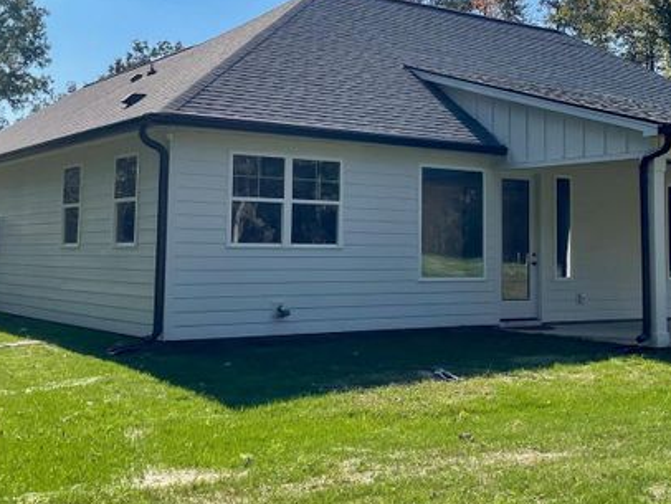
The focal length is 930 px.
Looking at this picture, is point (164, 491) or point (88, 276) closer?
point (164, 491)

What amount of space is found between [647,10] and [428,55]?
23320mm

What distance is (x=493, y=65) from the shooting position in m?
15.9

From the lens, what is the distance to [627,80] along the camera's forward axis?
1687 cm

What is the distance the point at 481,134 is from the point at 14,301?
9.05 m

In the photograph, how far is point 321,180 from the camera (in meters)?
11.9

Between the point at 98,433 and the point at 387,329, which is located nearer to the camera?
the point at 98,433

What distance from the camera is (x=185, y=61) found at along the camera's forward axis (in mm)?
16636

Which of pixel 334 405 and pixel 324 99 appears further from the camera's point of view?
pixel 324 99

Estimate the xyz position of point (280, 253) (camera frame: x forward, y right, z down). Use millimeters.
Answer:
(11640, -666, 10)

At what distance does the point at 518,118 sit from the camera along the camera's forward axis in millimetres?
12645

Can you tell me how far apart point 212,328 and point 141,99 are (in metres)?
3.80

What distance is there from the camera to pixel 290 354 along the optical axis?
34.3ft

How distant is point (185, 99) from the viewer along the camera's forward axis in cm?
1118

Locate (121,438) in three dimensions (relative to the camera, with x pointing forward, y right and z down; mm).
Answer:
(6430, -1385, 1209)

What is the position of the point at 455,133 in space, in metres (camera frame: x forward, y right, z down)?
(12.72, 1.66, -1.64)

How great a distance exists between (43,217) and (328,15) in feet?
18.8

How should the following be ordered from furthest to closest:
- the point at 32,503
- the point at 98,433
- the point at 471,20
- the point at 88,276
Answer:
1. the point at 471,20
2. the point at 88,276
3. the point at 98,433
4. the point at 32,503

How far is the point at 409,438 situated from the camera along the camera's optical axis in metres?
6.14

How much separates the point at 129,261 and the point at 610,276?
23.9 ft

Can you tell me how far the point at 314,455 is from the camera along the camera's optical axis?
5.69 meters

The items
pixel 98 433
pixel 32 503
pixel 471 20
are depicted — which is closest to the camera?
pixel 32 503

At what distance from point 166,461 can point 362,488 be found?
143 centimetres
